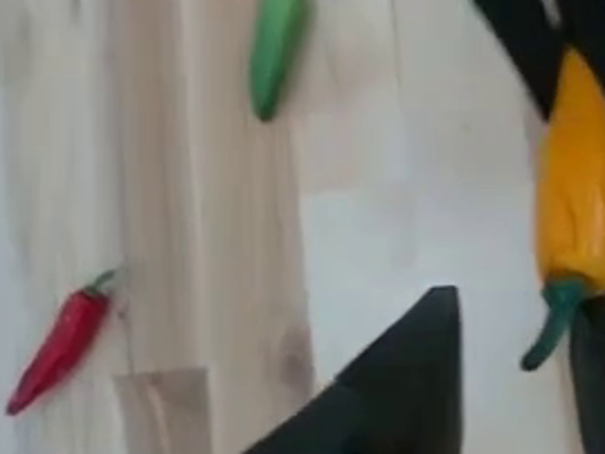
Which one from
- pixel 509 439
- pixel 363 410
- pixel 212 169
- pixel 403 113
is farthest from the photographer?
pixel 212 169

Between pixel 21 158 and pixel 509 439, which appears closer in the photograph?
pixel 509 439

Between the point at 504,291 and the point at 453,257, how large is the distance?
2.2 centimetres

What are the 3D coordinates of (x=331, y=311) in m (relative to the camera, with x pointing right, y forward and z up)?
(0.012, 0.268, -0.030)

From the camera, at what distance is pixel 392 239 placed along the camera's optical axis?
26.1 cm

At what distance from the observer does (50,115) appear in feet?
1.072

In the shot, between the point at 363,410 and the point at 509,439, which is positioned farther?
the point at 509,439

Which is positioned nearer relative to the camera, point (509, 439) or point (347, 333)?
point (509, 439)

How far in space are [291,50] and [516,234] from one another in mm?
111

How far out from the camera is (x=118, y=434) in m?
0.301

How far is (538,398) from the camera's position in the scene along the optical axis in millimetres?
235

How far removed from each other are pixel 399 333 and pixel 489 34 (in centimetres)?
18.9

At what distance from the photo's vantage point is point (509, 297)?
242mm

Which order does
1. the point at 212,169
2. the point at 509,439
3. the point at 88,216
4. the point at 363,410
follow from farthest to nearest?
the point at 88,216 → the point at 212,169 → the point at 509,439 → the point at 363,410

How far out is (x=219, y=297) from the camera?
288 mm

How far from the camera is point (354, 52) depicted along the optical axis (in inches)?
10.72

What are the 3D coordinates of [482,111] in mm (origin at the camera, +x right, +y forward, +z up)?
(64, 250, 41)

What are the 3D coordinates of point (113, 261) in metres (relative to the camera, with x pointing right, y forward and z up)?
(-0.072, 0.308, -0.013)

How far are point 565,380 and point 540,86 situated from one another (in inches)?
5.93

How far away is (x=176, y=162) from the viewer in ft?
0.984

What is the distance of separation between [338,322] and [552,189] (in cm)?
17.1

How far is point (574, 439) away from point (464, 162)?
0.330 ft

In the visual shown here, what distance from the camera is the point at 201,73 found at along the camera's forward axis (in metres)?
0.299
